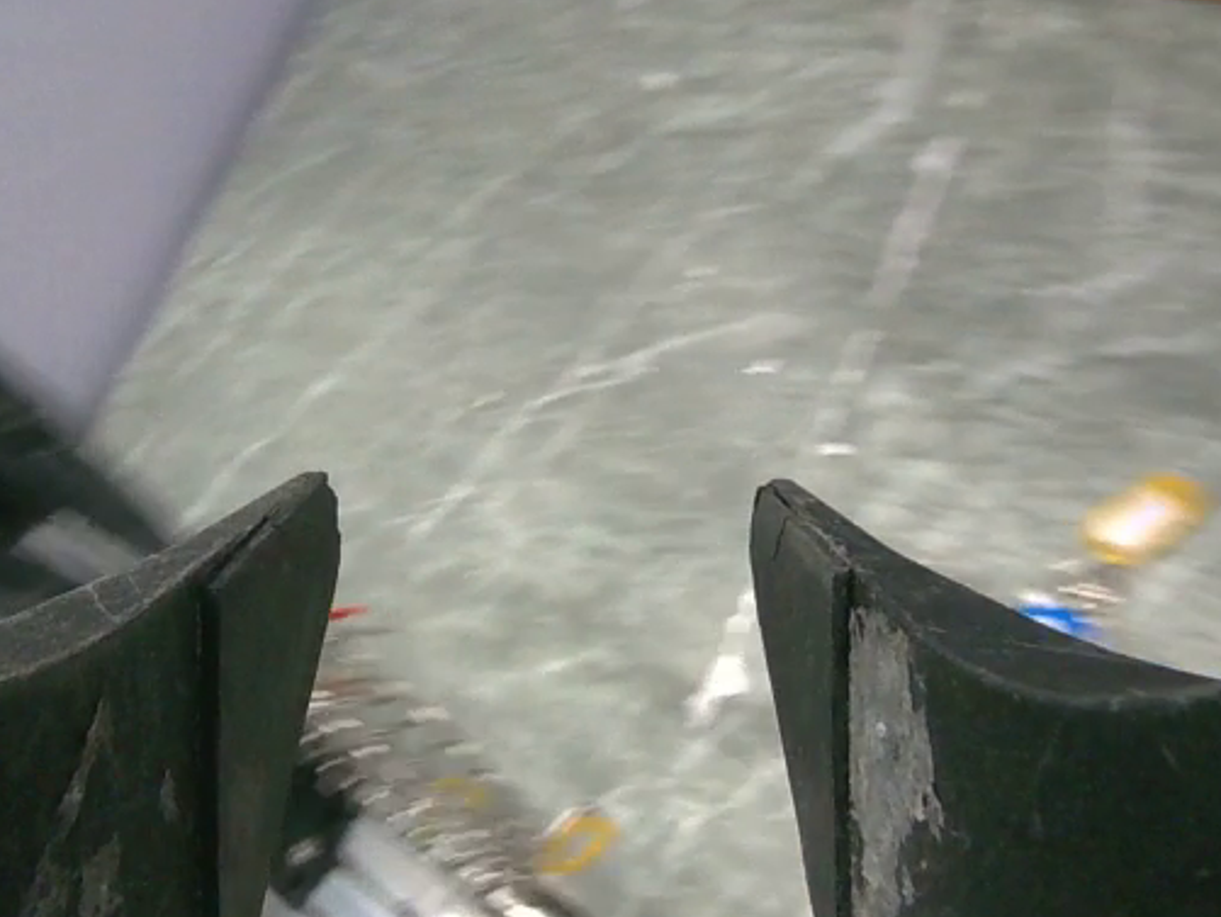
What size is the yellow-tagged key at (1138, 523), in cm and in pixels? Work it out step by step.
Physical size ≈ 5.3 cm
Opposite edges: (1090, 553), (1201, 487)
Size in pixels = √((1201 − 1090)² + (553 − 487)²) = 129 px
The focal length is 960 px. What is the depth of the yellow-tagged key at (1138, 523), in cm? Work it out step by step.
Depth = focal length × physical size ÷ size in pixels = 960 × 5.3 ÷ 129 = 39.4 cm
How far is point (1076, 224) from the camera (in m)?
0.460
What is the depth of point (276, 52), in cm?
77.2
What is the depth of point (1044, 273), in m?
0.459
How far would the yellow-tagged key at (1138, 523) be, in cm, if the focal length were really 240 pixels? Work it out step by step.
Depth = focal length × physical size ÷ size in pixels = 240 × 5.3 ÷ 129 = 9.9 cm
